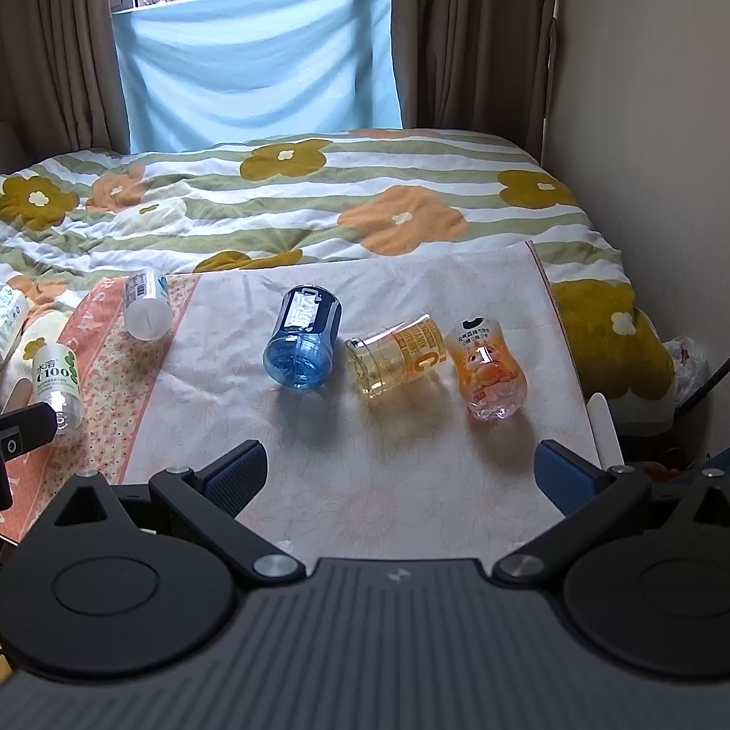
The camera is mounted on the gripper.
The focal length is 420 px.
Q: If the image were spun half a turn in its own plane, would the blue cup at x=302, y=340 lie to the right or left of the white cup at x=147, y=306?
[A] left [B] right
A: A
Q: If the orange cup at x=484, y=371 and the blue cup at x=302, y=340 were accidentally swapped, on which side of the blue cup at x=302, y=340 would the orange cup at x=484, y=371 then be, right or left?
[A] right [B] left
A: B
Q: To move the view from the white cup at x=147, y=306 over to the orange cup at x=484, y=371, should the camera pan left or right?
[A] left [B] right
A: B
